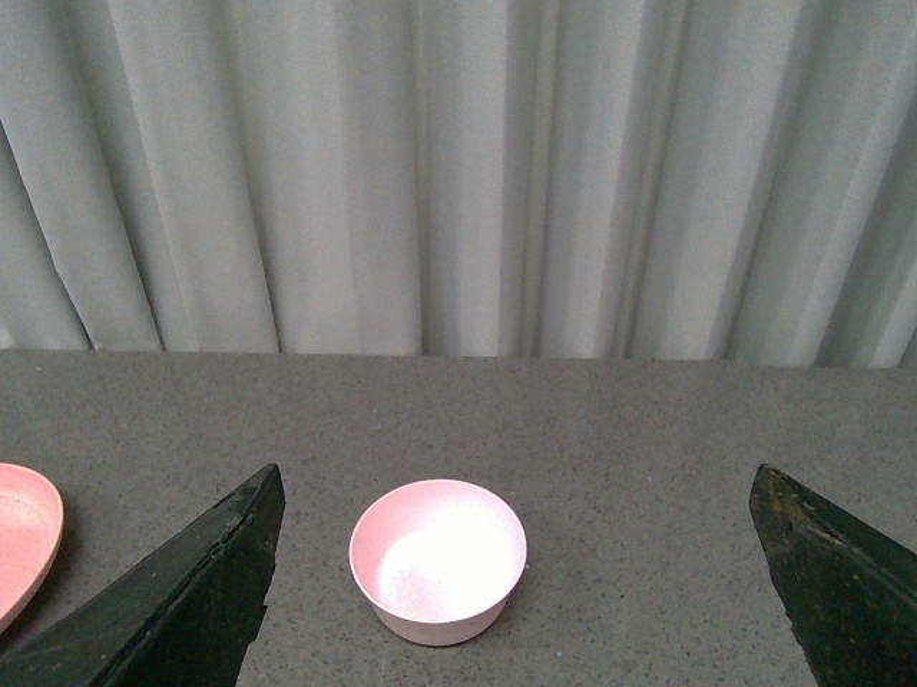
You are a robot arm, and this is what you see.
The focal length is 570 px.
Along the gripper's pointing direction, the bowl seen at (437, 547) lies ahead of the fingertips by 23.1cm.
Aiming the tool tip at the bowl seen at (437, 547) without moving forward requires 2.6cm left and 28.5cm down.
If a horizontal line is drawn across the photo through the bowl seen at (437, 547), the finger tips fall above it.
